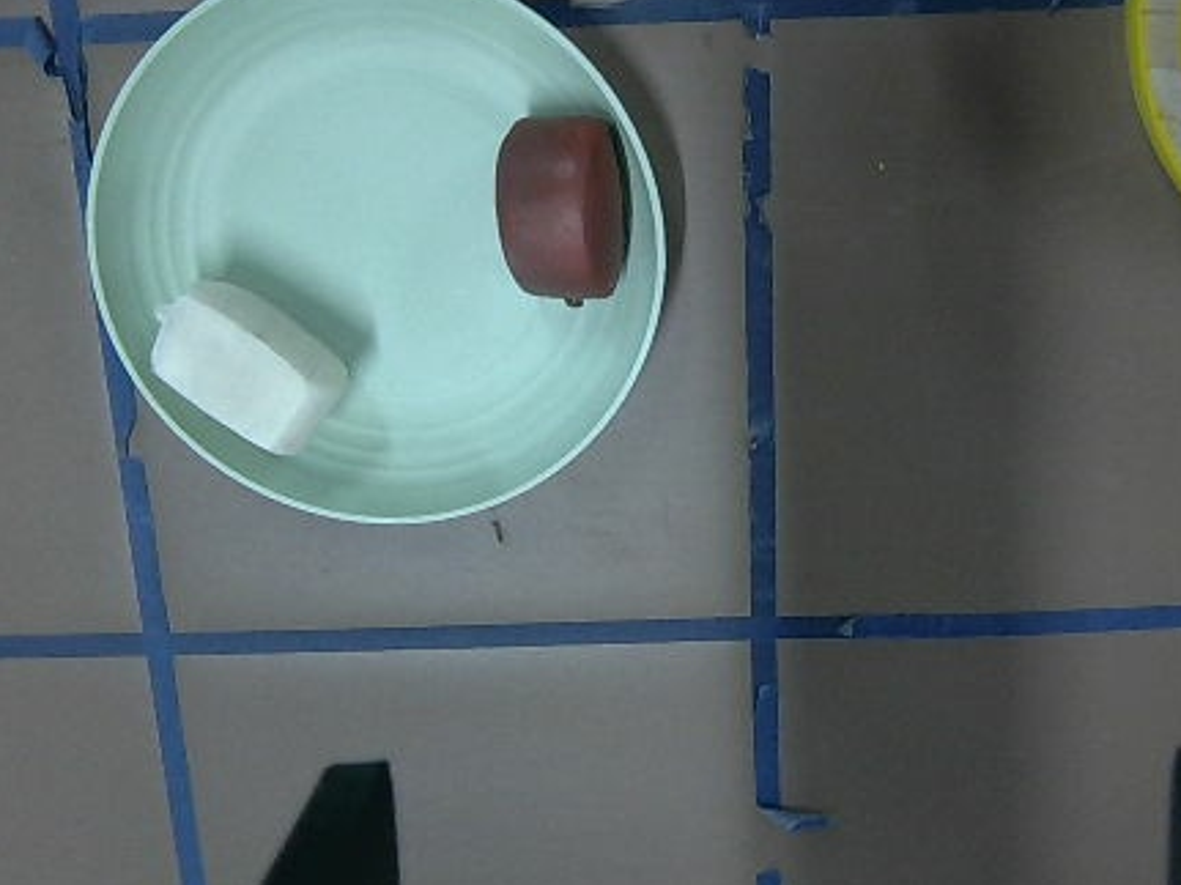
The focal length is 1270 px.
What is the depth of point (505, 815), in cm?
52.4
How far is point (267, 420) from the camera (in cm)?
42.7
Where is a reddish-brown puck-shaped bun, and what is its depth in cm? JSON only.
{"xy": [563, 193], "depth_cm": 40.8}
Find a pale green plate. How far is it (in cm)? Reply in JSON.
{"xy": [300, 146], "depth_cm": 44.7}
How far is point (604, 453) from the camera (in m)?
0.482
